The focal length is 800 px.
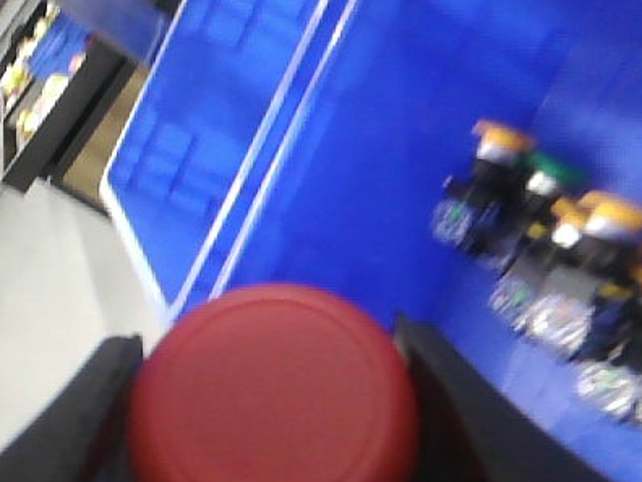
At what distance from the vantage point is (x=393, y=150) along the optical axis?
533mm

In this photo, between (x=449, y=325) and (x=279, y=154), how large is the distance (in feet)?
0.562

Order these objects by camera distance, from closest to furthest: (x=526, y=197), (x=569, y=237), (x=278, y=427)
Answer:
(x=278, y=427), (x=569, y=237), (x=526, y=197)

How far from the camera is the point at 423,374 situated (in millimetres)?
101

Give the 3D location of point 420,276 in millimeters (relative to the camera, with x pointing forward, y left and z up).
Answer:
(572, -69, -24)

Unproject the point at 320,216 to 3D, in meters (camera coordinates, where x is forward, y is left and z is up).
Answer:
(0.528, 0.001, 0.016)

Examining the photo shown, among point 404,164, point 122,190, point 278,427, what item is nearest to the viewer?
point 278,427

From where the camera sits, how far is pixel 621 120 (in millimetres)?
500

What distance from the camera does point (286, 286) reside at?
0.116m

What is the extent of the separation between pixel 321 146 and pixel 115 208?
406 mm

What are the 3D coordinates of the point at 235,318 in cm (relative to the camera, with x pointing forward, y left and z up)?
(11.1, 1.2, -1.1)

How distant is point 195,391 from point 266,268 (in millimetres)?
421

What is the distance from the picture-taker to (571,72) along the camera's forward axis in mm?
549

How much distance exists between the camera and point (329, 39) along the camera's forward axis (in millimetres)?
548

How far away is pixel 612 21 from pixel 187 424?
0.450 m

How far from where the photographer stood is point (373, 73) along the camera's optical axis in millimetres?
510

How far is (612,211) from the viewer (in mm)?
409

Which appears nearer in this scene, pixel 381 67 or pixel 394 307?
pixel 381 67

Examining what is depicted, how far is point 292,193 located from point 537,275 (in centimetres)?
15.5

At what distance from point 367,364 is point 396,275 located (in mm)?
460

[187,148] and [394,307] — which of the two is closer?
[394,307]

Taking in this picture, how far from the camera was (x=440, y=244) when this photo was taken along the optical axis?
0.569 meters
